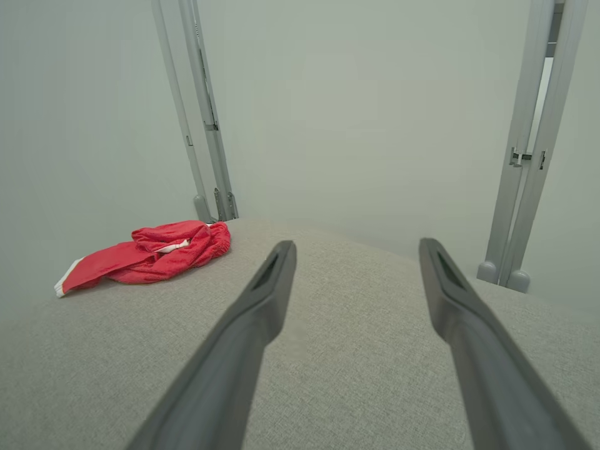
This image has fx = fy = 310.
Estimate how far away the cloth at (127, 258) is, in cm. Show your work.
Actual size: about 25.0 cm
Edge pixels: (69, 268), (230, 241)
Apparent size = sqrt((230 - 69)^2 + (268 - 241)^2) = 163 px
Distance from the camera = focal length * actual size / apparent size = 310 * 25.0 / 163 = 47.5 cm
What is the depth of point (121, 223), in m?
0.967
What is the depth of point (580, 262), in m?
0.595
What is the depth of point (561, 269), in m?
0.621
